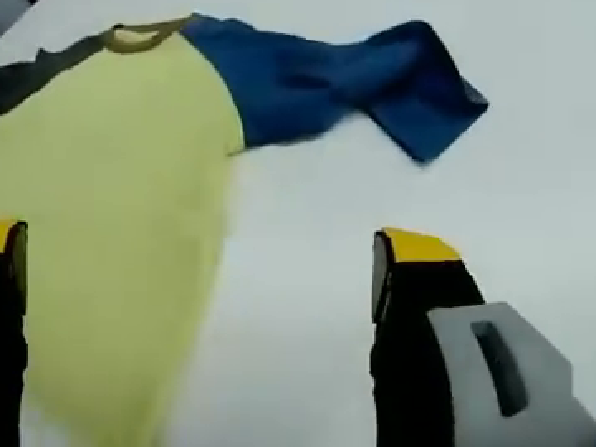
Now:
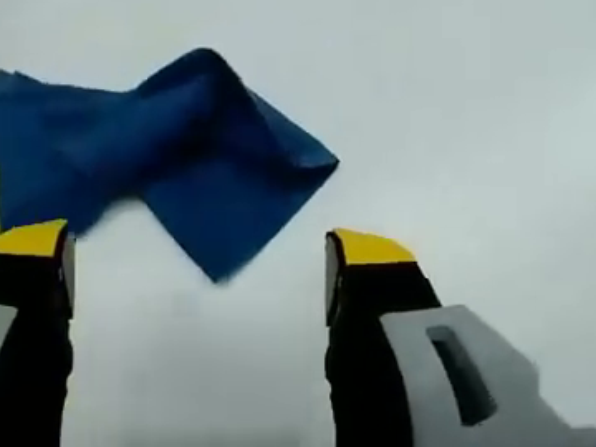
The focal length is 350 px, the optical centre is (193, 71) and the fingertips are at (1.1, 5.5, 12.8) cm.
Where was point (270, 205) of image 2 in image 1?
[446, 130]
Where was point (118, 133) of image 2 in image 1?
[350, 70]
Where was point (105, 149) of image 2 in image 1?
[343, 80]
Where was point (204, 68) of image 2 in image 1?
[418, 35]
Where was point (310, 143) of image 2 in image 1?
[471, 94]
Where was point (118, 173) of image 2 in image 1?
[356, 95]
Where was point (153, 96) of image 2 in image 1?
[378, 48]
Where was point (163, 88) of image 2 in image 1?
[386, 44]
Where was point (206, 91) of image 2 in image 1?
[419, 51]
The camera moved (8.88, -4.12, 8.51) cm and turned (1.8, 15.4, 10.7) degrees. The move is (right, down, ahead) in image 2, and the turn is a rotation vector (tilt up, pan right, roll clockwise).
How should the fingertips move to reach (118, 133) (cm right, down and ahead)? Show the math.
Same point in image 1: (350, 70)
Lens distortion: too large to triangulate
Depth ≈ 16.9 cm
Right of the camera = (x - centre x) * depth / focal length = (118 - 193) * 16.9 / 350 = -3.6 cm
Down from the camera = (y - centre y) * depth / focal length = (133 - 71) * 16.9 / 350 = 3.0 cm
Offset = (right, down, depth) - fingertips = (-3.6, 3.0, 16.9) - (1.1, 5.5, 12.8) = (-4.7, -2.5, 4.1) cm
Between the fingers? no
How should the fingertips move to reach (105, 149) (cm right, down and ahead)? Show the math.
Same point in image 1: (343, 80)
Lens distortion: too large to triangulate
Depth ≈ 16.5 cm
Right of the camera ≈ -4.3 cm
Down from the camera ≈ 3.8 cm
Offset = (right, down, depth) - fingertips = (-4.3, 3.8, 16.5) - (1.1, 5.5, 12.8) = (-5.4, -1.7, 3.7) cm
Between the fingers? no
